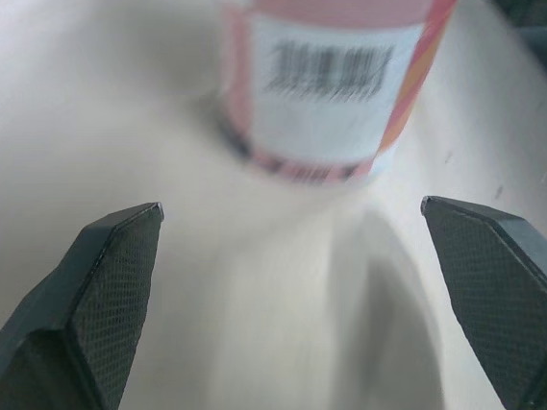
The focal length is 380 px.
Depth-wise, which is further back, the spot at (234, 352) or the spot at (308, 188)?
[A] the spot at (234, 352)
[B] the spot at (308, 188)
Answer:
[B]
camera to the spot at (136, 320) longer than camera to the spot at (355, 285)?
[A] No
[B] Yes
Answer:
[A]
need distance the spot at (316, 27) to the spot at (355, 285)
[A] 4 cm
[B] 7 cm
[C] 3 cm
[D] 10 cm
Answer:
[B]
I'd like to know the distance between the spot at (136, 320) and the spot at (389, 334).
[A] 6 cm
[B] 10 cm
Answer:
[A]
